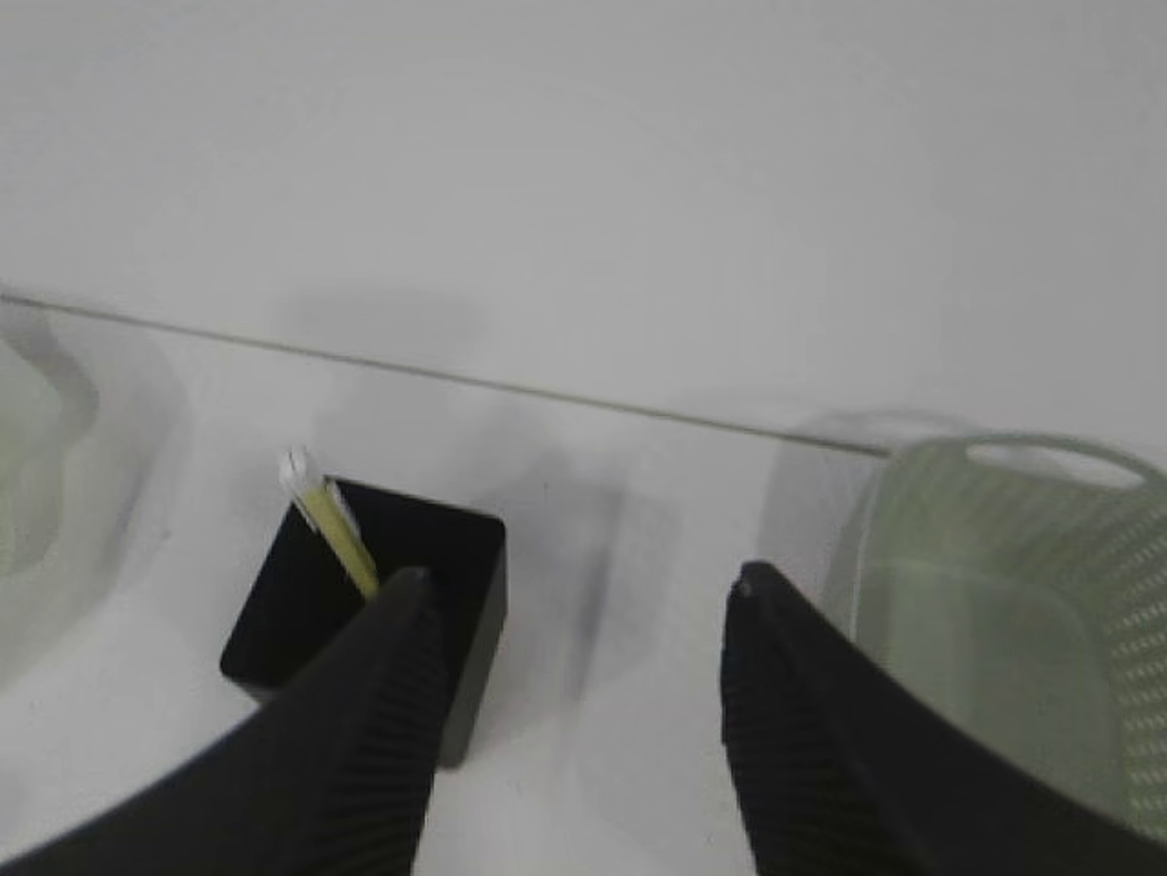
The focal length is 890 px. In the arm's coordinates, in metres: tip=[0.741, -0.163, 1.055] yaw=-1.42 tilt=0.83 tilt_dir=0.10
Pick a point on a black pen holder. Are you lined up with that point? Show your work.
Black pen holder: at (296, 608)
Spot straight below the gripper: (535, 723)
Gap right in the picture ≈ -0.085 m
Gap up in the picture ≈ 0.034 m
Picture right, in the arm's axes = (cos(yaw), sin(yaw)) = (cos(-1.42), sin(-1.42)) = (0.150, -0.989)
Picture up, in the arm's axes = (-sin(yaw), cos(yaw)) = (0.989, 0.150)
Move = gap right · picture right + gap up · picture up = -0.085 · (0.150, -0.989) + 0.034 · (0.989, 0.150) = (0.021, 0.089) m
New position = tip + move = (0.741, -0.163) + (0.021, 0.089) = (0.762, -0.074) m
Distance to move = √(0.021² + 0.089²) = 0.091 m
Lined up (within 0.02 m)? 0.091 ≥ 0.02, so no
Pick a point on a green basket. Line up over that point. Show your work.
Green basket: at (1003, 584)
Spot straight below the gripper: (535, 723)
Gap right in the picture ≈ 0.217 m
Gap up in the picture ≈ 0.058 m
Picture right, in the arm's axes = (cos(yaw), sin(yaw)) = (cos(-1.42), sin(-1.42)) = (0.150, -0.989)
Picture up, in the arm's axes = (-sin(yaw), cos(yaw)) = (0.989, 0.150)
Move = gap right · picture right + gap up · picture up = 0.217 · (0.150, -0.989) + 0.058 · (0.989, 0.150) = (0.090, -0.206) m
New position = tip + move = (0.741, -0.163) + (0.090, -0.206) = (0.831, -0.369) m
Distance to move = √(0.090² + (-0.206)²) = 0.225 m
Lined up already (within 0.02 m)? 0.225 ≥ 0.02, so no
